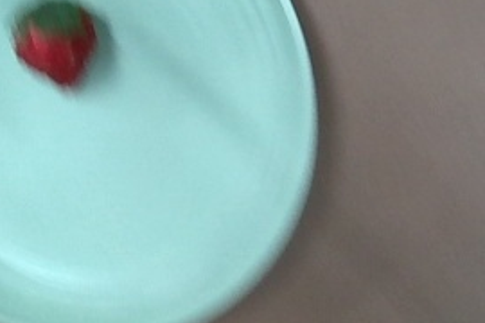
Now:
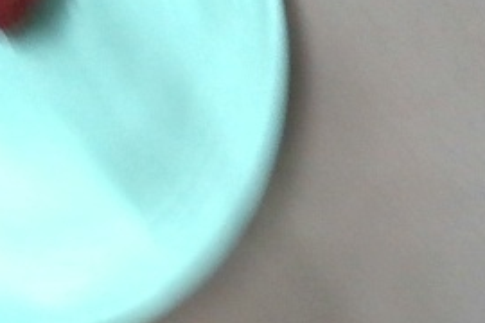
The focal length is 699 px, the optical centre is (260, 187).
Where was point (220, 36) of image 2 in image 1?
[252, 63]
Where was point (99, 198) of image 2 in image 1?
[172, 213]
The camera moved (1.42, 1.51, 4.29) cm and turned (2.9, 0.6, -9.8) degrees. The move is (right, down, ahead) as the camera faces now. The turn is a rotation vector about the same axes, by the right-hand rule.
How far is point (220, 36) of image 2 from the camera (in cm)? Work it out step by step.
Match in image 1: (252, 63)
Lens distortion: small
Without the rotation = (252, 63) rotated by (-2.9, -0.6, 9.8) degrees = (263, 99)
Shift in y = 99 - 36 = 63 px
Pixels from centre = 99 - 187 = -88 px
Depth = (focal length × move down - pixels from centre × move ahead) / shift = (699 × 1.51 - (-88) × 4.29) / 63 = (1055.49 - (-377.52)) / 63 = 1433.01 / 63 = 22.7 cm
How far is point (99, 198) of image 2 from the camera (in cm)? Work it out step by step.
Match in image 1: (172, 213)
Lens distortion: small
Without the rotation = (172, 213) rotated by (-2.9, -0.6, 9.8) degrees = (158, 232)
Shift in x = 158 - 99 = 59 px
Pixels from centre = 158 - 260 = -102 px
Depth = (focal length × move right - pixels from centre × move ahead) / shift = (699 × 1.42 - (-102) × 4.29) / 59 = (992.58 - (-437.58)) / 59 = 1430.16 / 59 = 24.2 cm
